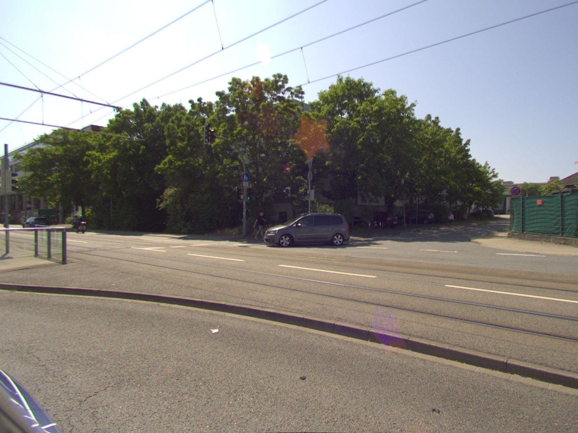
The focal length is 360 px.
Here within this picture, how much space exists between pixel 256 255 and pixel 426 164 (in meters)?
27.7

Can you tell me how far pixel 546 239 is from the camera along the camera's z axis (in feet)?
53.5

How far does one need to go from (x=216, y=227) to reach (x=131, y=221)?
12.6 meters

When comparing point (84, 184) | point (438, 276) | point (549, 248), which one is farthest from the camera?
point (84, 184)

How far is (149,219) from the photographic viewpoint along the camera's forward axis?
36.9 meters

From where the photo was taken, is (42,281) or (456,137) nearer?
(42,281)

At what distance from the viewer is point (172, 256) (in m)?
12.6

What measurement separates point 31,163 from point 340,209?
114 ft

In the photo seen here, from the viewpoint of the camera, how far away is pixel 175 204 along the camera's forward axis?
3001 centimetres

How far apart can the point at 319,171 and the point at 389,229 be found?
9.49 m

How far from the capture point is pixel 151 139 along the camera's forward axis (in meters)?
36.1

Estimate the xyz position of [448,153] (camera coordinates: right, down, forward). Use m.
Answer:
(15.17, -5.82, 33.50)

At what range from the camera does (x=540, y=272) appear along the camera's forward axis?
8394 mm

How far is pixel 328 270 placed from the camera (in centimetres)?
909

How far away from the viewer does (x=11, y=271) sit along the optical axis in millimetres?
10351

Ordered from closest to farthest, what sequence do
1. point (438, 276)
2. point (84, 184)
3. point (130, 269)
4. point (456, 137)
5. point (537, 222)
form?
point (438, 276) → point (130, 269) → point (537, 222) → point (456, 137) → point (84, 184)

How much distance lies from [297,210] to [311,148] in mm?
5503

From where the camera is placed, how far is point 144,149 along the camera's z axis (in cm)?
3504

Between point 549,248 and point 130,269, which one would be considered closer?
point 130,269

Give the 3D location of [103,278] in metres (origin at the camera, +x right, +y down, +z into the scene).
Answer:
(-4.21, 1.37, 8.42)

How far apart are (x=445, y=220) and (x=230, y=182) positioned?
88.6ft

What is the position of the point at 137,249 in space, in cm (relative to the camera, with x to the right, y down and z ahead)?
(-635, 135, 1545)

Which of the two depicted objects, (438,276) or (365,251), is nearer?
(438,276)
